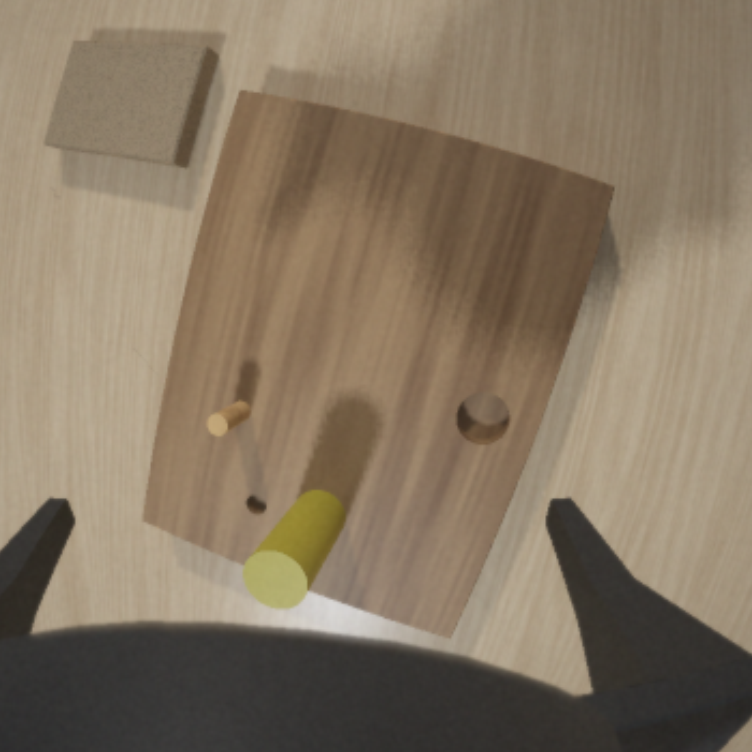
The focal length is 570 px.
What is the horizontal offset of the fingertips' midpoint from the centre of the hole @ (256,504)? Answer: 0.05 m.
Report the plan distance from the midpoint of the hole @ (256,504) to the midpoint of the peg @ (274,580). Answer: 0.02 m.
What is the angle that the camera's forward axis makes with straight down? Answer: 14°.
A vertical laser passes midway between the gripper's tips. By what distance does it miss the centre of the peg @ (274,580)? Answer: 0.03 m.
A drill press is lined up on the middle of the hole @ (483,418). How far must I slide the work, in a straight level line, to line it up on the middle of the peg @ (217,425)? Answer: 0.07 m.
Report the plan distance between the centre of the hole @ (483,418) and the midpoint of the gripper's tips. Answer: 0.03 m.
